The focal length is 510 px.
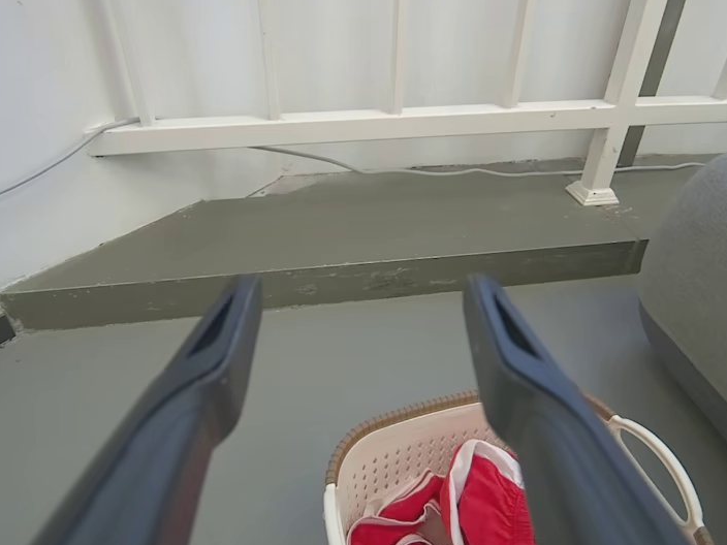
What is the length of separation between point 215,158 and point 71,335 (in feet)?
1.316

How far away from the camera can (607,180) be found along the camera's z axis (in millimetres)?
965

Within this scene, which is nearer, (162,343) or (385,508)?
(385,508)

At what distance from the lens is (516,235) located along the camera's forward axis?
2.859 feet

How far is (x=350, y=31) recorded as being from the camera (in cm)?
95.5

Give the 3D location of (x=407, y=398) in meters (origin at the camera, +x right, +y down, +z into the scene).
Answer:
(0.057, 0.167, 0.677)

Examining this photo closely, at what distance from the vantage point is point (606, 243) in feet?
2.834

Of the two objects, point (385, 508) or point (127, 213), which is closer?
point (385, 508)

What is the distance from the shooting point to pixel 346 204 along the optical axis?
0.956m

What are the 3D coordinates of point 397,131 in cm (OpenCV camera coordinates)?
(5.3, -22.8, 81.5)

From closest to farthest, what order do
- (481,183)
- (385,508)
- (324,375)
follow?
(385,508)
(324,375)
(481,183)

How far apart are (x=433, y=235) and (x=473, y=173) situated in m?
0.272

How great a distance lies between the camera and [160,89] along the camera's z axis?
2.605ft

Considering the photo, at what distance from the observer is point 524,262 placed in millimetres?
855

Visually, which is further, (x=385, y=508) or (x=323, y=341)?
(x=323, y=341)

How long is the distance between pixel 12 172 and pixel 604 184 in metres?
0.979

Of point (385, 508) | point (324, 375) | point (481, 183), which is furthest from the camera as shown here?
point (481, 183)

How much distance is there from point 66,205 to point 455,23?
773 mm

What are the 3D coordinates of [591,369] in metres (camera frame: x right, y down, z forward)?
(0.317, 0.134, 0.721)

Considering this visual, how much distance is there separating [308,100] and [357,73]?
0.367ft

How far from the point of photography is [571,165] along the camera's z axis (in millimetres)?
1104

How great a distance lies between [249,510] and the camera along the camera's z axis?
1.811 ft

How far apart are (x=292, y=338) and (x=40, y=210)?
41.4cm
